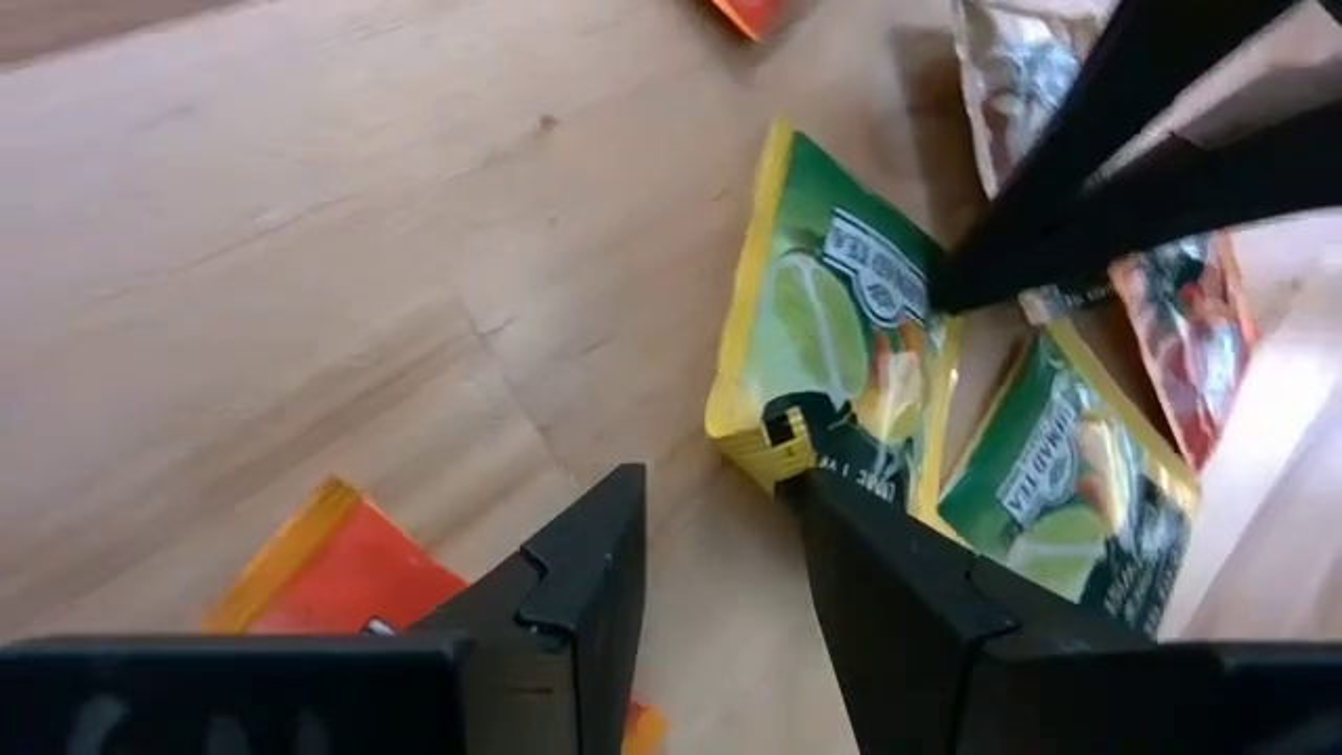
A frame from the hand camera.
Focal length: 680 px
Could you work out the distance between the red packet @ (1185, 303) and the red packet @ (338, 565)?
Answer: 8.7 inches
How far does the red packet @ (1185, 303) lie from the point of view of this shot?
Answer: 7.6 inches
